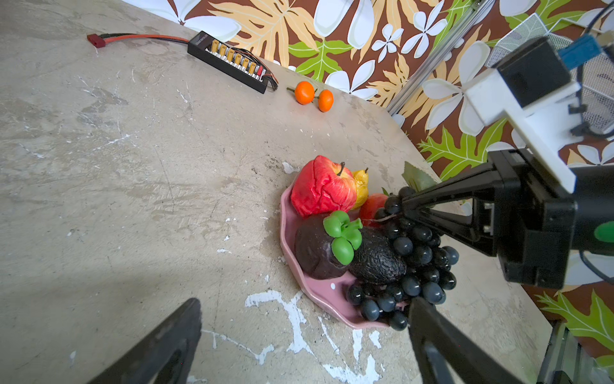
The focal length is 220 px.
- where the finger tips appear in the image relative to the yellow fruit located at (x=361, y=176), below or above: below
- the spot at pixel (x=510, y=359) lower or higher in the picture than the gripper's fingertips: lower
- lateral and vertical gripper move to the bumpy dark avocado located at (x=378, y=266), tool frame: right by 0.076 metres, then down by 0.079 metres
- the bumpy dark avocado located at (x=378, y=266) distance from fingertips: 0.151 metres
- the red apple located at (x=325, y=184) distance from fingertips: 0.144 metres
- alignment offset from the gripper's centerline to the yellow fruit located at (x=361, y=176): right by 0.073 metres, then down by 0.024 metres
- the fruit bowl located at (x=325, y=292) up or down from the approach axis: down
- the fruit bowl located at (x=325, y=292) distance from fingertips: 0.138 metres
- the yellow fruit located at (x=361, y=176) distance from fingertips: 0.208 metres
